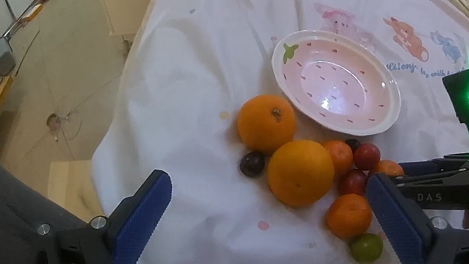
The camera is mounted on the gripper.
**Question:** Cutting the print down the middle and keeping only the right piece, would you still have most of the pink strawberry-print plate at [336, 82]?
[A] yes
[B] no
**Answer:** A

**Question:** To keep a napkin apart from the pink strawberry-print plate at [336, 82], which side of the photo, right or left, should it be placed on?
[A] left
[B] right
**Answer:** A

